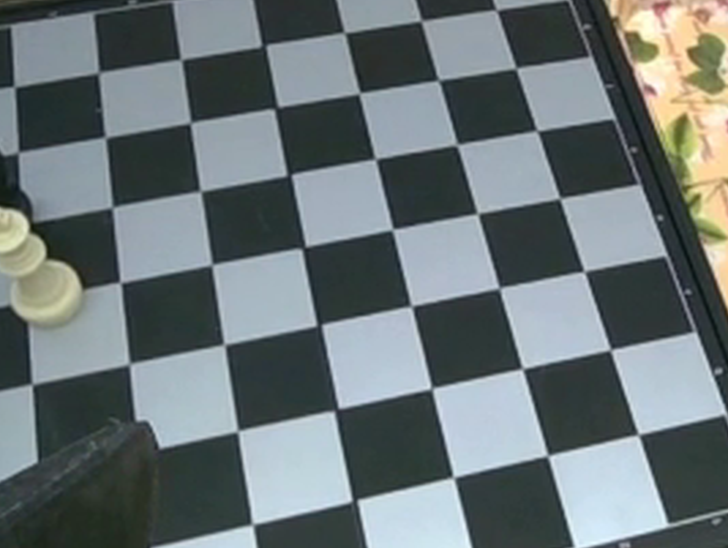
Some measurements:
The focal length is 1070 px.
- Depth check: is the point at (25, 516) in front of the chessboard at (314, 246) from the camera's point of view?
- yes
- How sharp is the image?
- Slightly soft and low-resolution
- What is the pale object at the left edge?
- It is a cream-colored chess piece.
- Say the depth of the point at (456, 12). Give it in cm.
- 49.0 cm
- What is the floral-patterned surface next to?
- The floral-patterned surface is next to the right edge of the chessboard.
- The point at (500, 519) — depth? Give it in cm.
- 37.5 cm
